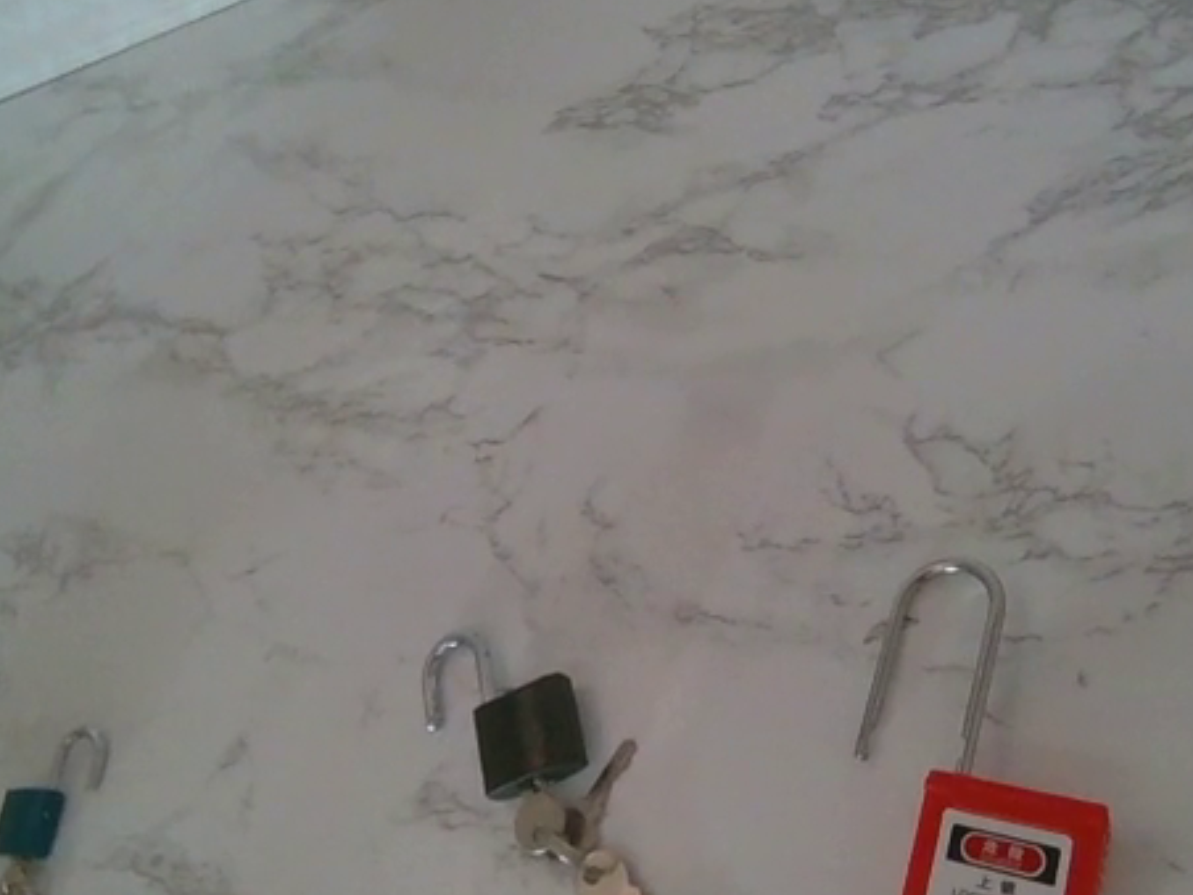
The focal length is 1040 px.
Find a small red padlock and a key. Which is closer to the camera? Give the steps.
Small red padlock: pixel (1009, 859), depth ≈ 22.4 cm
Key: pixel (605, 880), depth ≈ 28.2 cm
Comparison: 22.4 < 28.2
Closer to the camera: small red padlock
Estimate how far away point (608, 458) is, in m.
0.340
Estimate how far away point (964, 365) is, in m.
0.298
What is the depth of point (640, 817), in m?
0.286
